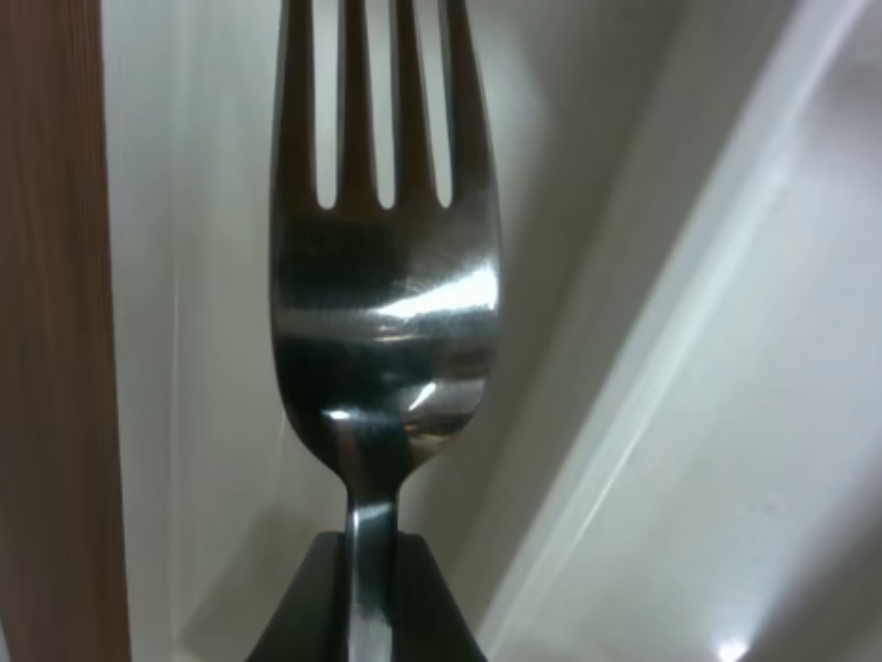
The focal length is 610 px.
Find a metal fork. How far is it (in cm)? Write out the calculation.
Position in the image: (383, 272)
Opposite edges: (274, 339), (494, 339)
Apparent size = 494 - 274 = 220 px
Actual size ~ 3.1 cm
Depth = focal length * actual size / apparent size = 610 * 3.1 / 220 = 8.6 cm
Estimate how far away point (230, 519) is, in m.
0.22
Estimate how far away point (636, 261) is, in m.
0.14
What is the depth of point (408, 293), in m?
0.08
